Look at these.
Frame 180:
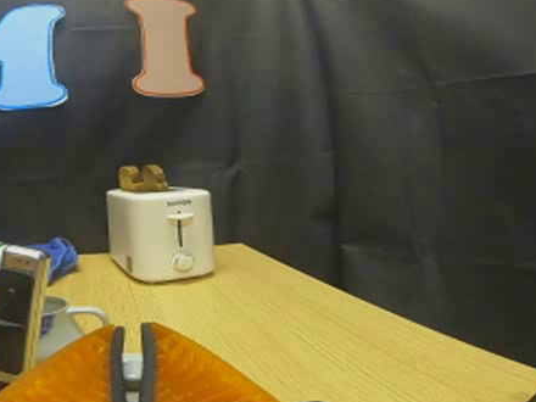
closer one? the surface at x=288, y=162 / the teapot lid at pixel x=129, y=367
Checking the surface at x=288, y=162 against the teapot lid at pixel x=129, y=367, the one with less depth is the teapot lid at pixel x=129, y=367.

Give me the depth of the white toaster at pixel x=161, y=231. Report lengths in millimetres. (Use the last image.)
The camera's distance to the white toaster at pixel x=161, y=231 comes out to 497 mm.

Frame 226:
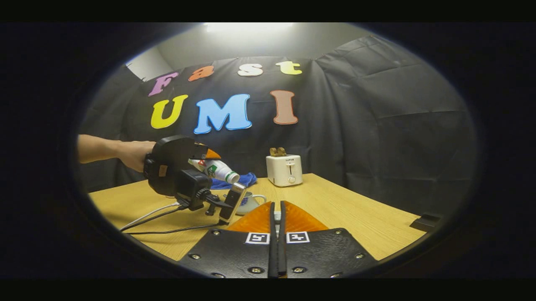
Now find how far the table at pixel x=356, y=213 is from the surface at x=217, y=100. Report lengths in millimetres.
The distance of the surface at x=217, y=100 from the table at pixel x=356, y=213 is about 894 mm.

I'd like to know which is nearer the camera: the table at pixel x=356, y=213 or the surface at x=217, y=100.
Of the table at pixel x=356, y=213 and the surface at x=217, y=100, the one in front from the camera's view is the table at pixel x=356, y=213.

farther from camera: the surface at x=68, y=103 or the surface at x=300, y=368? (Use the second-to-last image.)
Between the surface at x=68, y=103 and the surface at x=300, y=368, the more distant from the lens is the surface at x=68, y=103.

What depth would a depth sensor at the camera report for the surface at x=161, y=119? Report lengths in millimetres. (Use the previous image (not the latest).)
Along the camera's viewing axis, the surface at x=161, y=119 is 699 mm out.

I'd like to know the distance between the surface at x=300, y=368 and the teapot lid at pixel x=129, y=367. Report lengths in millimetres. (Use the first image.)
Between the surface at x=300, y=368 and the teapot lid at pixel x=129, y=367, the distance is 216 mm.

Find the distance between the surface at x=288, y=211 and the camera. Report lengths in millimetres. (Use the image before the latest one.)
The z-distance from the camera to the surface at x=288, y=211 is 780 mm.

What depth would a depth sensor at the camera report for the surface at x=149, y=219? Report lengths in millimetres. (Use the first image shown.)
The surface at x=149, y=219 lies at roughly 491 mm from the camera.

